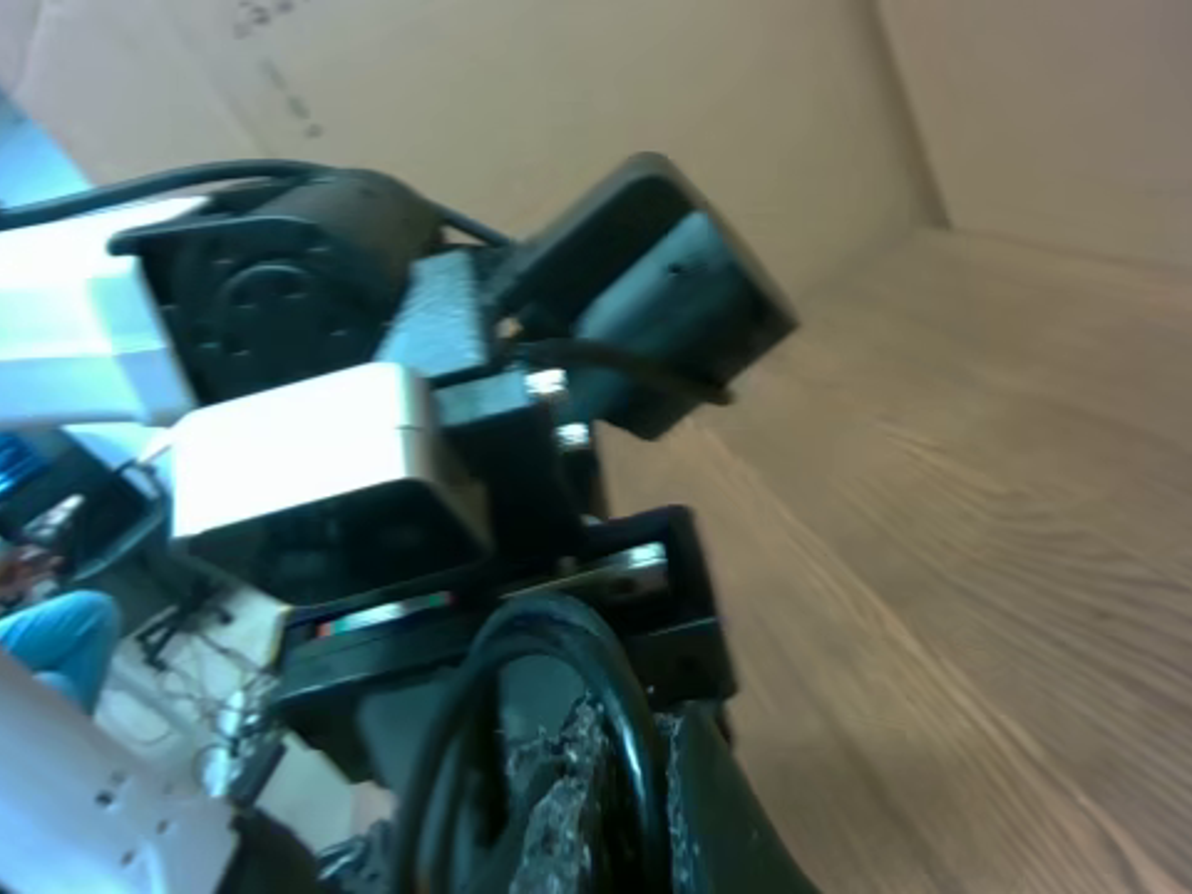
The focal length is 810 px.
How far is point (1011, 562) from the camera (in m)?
0.51
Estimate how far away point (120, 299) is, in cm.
20.7
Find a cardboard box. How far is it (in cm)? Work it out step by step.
Pixel: (487, 98)
Edge pixels: (63, 144), (912, 144)
Size in the image = 912 - 63 = 849 px
Actual size ≈ 87.2 cm
Distance = focal length × actual size / size in the image = 810 × 87.2 / 849 = 83.2 cm
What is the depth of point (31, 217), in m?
0.24
